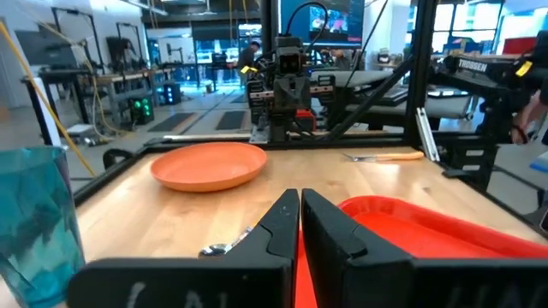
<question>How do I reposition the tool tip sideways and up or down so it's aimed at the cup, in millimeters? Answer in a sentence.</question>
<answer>Move 243 millimeters left and 118 millimeters down to align with the cup.</answer>
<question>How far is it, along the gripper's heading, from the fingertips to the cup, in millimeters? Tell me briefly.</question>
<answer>Something like 128 millimeters.</answer>
